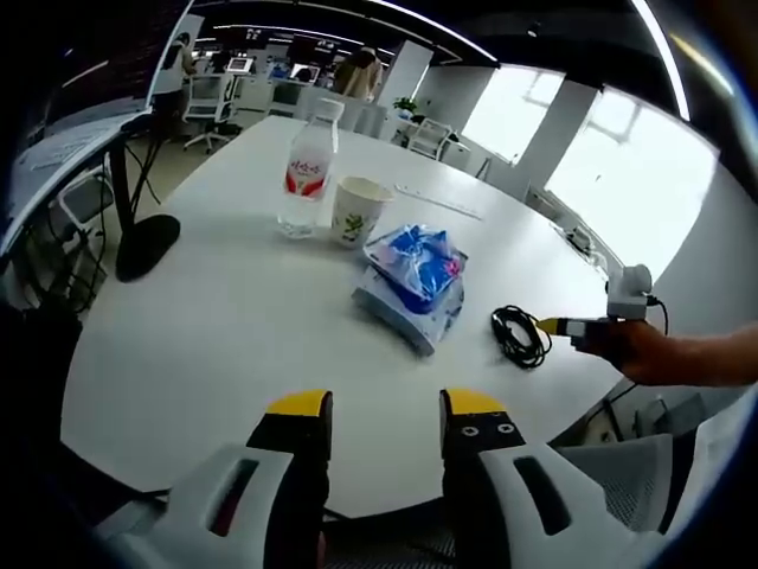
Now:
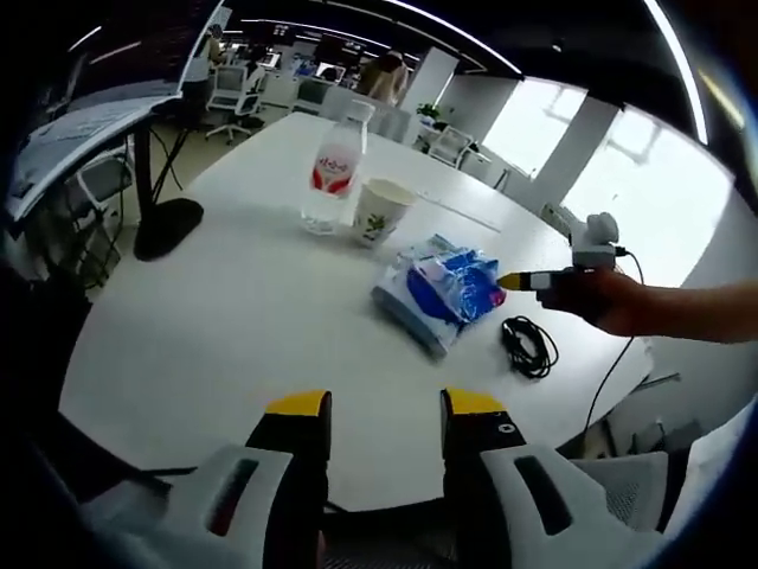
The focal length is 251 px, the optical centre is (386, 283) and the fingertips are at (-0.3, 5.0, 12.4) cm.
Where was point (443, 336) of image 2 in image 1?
[430, 332]
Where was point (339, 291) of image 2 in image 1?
[320, 295]
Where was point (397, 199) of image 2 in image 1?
[373, 197]
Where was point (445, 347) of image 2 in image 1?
[432, 344]
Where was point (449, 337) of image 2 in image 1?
[437, 332]
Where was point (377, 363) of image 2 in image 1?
[364, 365]
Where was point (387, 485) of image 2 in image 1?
[386, 489]
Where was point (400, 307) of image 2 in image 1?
[384, 307]
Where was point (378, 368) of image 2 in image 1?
[365, 370]
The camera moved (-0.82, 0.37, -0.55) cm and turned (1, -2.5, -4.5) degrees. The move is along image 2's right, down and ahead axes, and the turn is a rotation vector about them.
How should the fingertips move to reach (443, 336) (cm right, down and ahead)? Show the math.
Same point in image 1: (430, 332)
Lens distortion: small
Without the rotation = (430, 332) rotated by (-1, 2.5, 4.5) degrees = (437, 341)
Disparity in x = 437 − 443 = -6 px, too small to triangulate
Depth ≈ 26.3 cm
Right of the camera ≈ 6.1 cm
Down from the camera ≈ 5.7 cm
From the fingertips = (right, down, depth) − fingertips = (6.1, 5.7, 26.3) − (-0.3, 5.0, 12.4) = (6.4, 0.7, 13.9) cm
Would closing now pinch that exact spot? no
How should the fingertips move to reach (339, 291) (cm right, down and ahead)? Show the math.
Same point in image 1: (320, 295)
Lens distortion: small
Without the rotation = (320, 295) rotated by (-1, 2.5, 4.5) degrees = (331, 295)
Disparity in x = 331 − 339 = -8 px, too small to triangulate
Depth ≈ 26.3 cm
Right of the camera = (x − centre x) × depth / focal length = (339 − 386) × 26.3 / 251 = -4.9 cm
Down from the camera = (y − centre y) × depth / focal length = (291 − 283) × 26.3 / 251 = 0.8 cm
From the fingertips = (right, down, depth) − fingertips = (-4.9, 0.8, 26.3) − (-0.3, 5.0, 12.4) = (-4.6, -4.2, 13.9) cm
Would closing now pinch that exact spot? no
